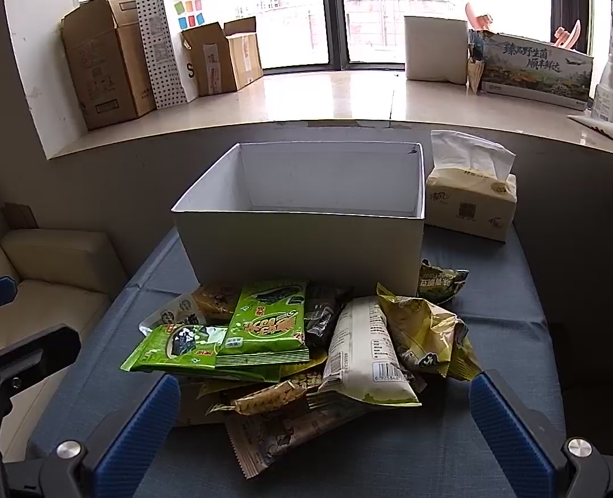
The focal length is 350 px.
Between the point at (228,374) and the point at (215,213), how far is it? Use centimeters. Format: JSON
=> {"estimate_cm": 18.3}
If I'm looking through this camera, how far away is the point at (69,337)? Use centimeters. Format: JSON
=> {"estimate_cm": 12.4}
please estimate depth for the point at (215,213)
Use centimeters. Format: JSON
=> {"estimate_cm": 38.2}
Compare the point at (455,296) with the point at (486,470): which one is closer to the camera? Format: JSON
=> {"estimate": "point at (486,470)"}
